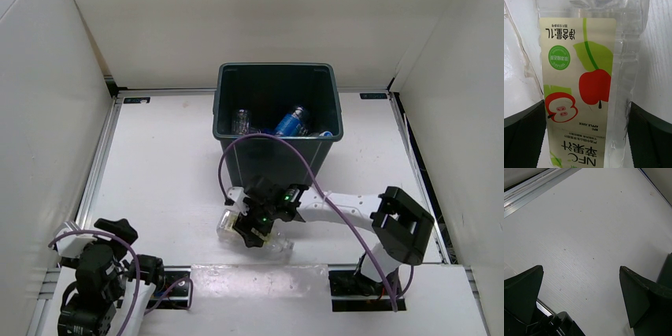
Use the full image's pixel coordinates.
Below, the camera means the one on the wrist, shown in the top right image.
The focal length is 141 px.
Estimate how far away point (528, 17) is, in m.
0.168
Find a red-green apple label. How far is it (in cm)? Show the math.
Pixel: (581, 91)
Edges: (544, 93), (609, 93)
Apparent span = 609 - 544 = 65 px
Physical span ~ 5.2 cm
Depth = focal length * physical span / apparent span = 141 * 5.2 / 65 = 11.3 cm
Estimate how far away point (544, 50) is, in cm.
10.4
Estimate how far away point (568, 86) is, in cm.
10.9
